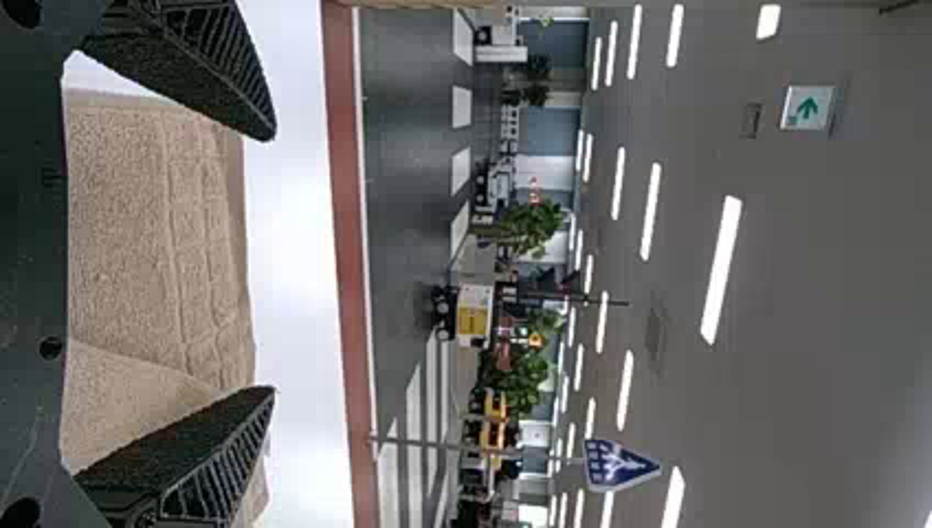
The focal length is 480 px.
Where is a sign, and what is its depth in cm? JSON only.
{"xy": [618, 469], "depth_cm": 313.1}
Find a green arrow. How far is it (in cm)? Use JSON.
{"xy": [807, 108], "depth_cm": 257.2}
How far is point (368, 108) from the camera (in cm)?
311.5
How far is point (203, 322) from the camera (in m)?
0.318
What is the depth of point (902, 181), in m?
2.112
